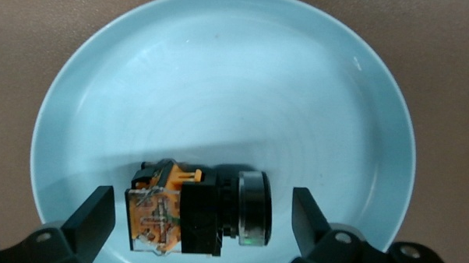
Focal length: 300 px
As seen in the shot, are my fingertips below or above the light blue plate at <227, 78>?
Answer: The fingertips appear below the light blue plate at <227, 78> in the shot.
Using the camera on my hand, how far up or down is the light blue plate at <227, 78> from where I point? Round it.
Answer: You need 7 centimetres up.
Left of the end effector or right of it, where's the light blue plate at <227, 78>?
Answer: The light blue plate at <227, 78>? right.
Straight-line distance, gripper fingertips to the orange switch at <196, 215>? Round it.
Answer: About 3 centimetres straight-line.
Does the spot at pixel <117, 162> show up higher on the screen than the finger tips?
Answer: Yes.
